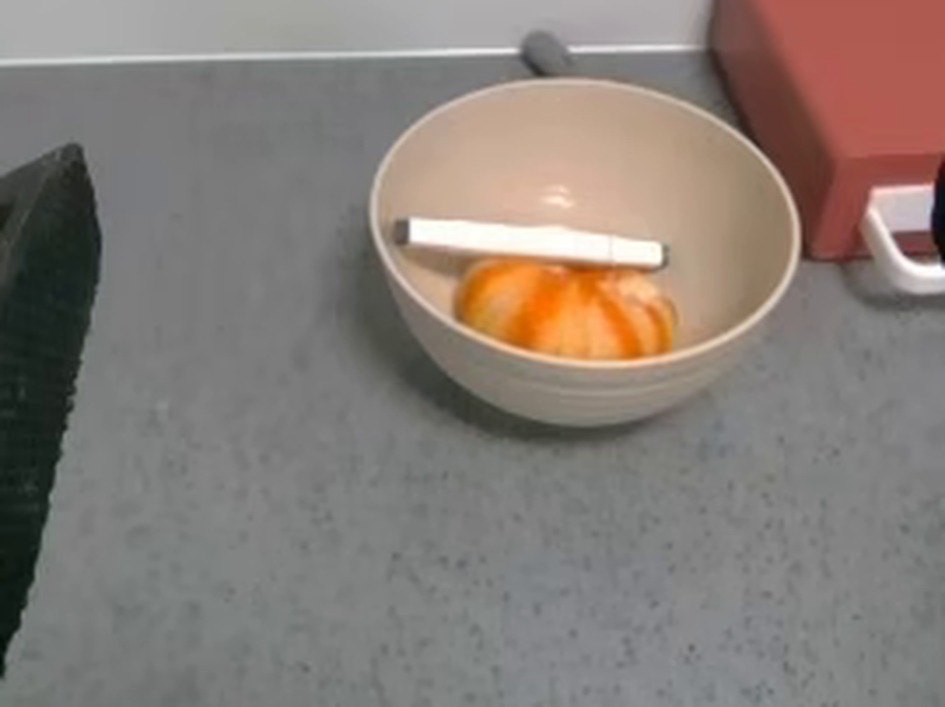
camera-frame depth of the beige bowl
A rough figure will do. Around 609 mm.
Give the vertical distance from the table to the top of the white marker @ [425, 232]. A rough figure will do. Around 72 mm.
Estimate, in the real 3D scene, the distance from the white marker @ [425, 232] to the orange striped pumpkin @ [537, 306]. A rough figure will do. Around 65 mm.
